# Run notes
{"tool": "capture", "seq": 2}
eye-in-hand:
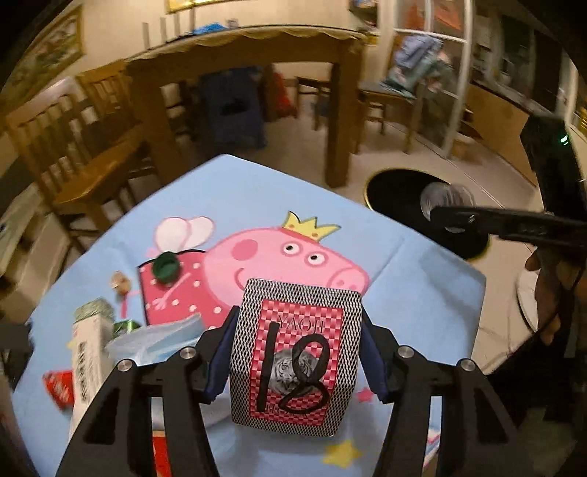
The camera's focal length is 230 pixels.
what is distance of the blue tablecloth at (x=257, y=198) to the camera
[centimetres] 28.2 centimetres.
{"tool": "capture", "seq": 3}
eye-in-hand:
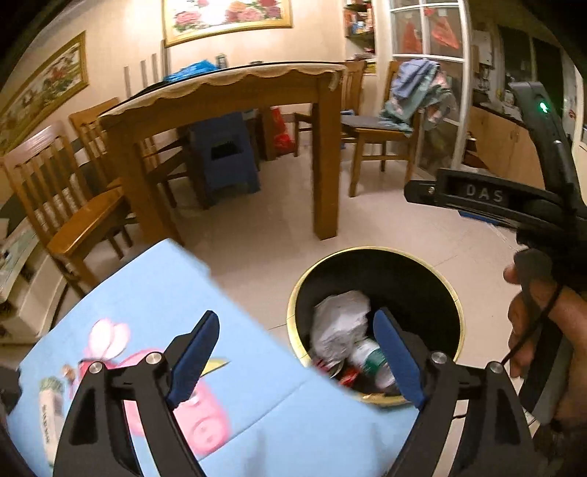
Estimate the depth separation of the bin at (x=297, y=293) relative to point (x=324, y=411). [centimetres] 13.5 centimetres.
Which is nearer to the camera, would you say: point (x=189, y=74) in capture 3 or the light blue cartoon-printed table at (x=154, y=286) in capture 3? The light blue cartoon-printed table at (x=154, y=286) in capture 3.
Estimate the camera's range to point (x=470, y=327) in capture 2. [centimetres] 15.0 centimetres.
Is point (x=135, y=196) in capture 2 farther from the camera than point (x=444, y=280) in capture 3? Yes.
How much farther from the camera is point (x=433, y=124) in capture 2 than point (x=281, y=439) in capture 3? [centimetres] 122.0 centimetres.
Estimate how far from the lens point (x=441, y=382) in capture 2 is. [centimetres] 5.7 centimetres.
